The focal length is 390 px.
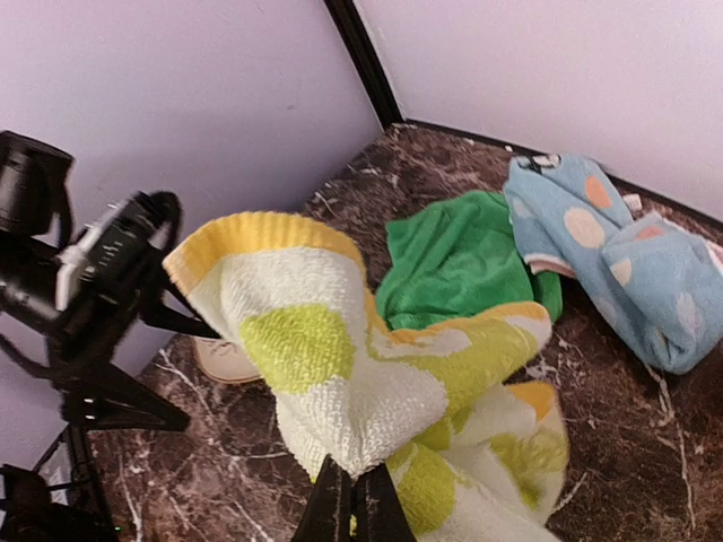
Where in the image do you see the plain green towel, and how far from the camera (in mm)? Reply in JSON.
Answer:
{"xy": [458, 254], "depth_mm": 375}

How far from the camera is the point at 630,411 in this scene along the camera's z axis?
0.782 feet

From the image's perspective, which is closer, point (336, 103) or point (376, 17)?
point (376, 17)

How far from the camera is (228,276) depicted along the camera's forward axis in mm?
119

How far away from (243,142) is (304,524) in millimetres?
535

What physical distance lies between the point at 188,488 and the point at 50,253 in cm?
28.5

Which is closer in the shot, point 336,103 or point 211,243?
point 211,243

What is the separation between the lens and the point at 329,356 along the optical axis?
89mm

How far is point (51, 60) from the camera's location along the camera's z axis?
0.310 meters

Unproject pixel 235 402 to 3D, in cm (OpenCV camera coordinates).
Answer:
(-12.7, 14.4, 39.8)

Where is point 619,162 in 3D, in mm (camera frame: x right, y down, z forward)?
(314, -128, 365)

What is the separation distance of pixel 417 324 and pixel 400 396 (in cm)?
23.2

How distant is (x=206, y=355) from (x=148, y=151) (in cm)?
27.1

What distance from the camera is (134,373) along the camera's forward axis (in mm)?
519

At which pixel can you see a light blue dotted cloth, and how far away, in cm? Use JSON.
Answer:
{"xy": [633, 260], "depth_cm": 26.1}

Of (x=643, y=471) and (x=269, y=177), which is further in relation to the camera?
(x=269, y=177)

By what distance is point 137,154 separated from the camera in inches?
17.02

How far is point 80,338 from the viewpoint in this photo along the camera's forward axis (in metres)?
0.197

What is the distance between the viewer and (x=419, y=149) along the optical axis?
53.6cm
